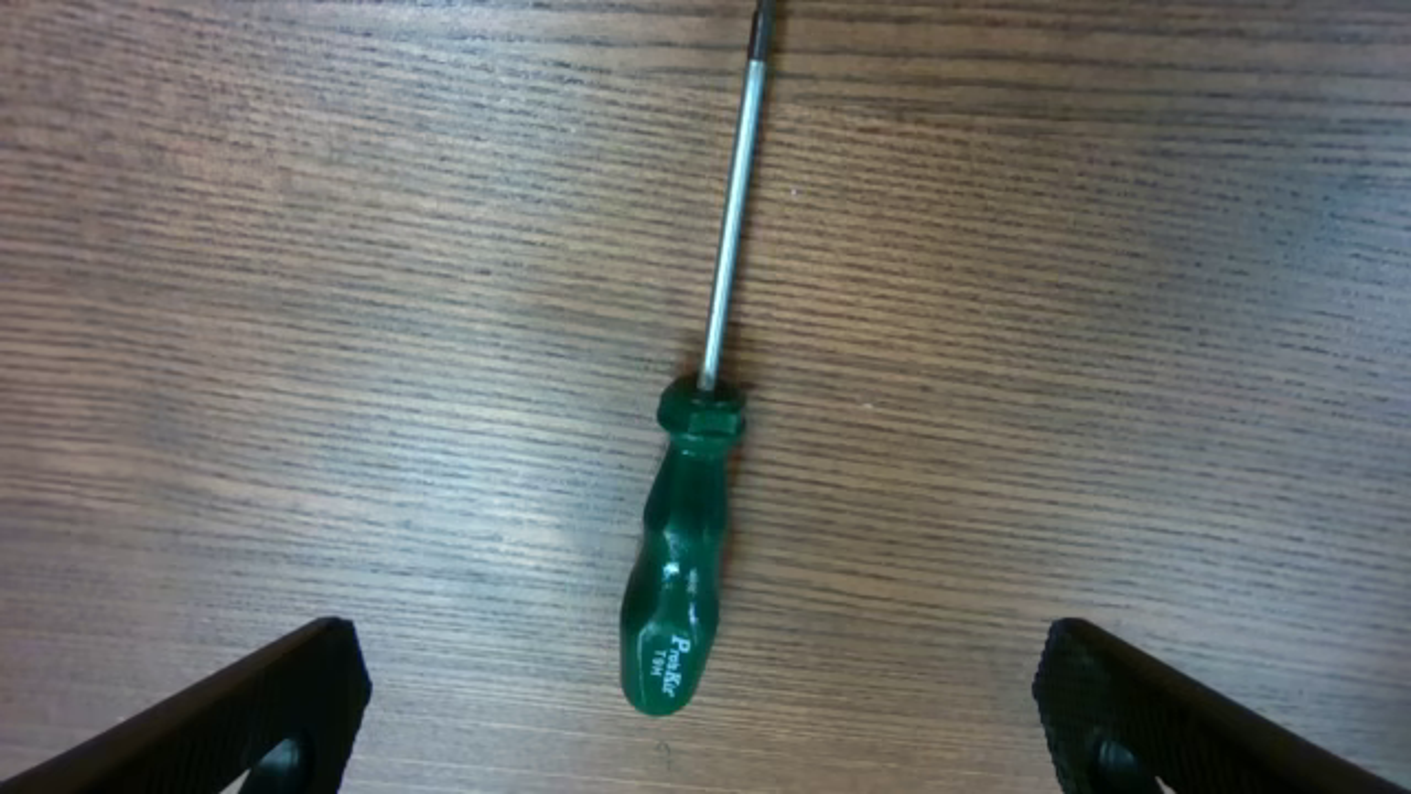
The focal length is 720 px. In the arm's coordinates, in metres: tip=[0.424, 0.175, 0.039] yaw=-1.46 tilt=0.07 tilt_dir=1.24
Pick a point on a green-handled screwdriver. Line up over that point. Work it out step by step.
Green-handled screwdriver: at (673, 585)
Spot straight below the gripper: (717, 500)
Gap right in the image ≈ -0.008 m
Gap up in the image ≈ -0.017 m
Image right, in the arm's axes = (cos(yaw), sin(yaw)) = (cos(-1.46), sin(-1.46)) = (0.111, -0.994)
Image up, in the arm's axes = (-sin(yaw), cos(yaw)) = (0.994, 0.111)
Move = gap right × image right + gap up × image up = -0.008 × (0.111, -0.994) + (-0.017) × (0.994, 0.111) = (-0.018, 0.006) m
Goal = tip + move = (0.424, 0.175) + (-0.018, 0.006) = (0.406, 0.181) m
Length of the move = √((-0.018)² + 0.006²) = 0.019 m
Lined up before moving (within 0.02 m)? 0.019 < 0.02, so yes
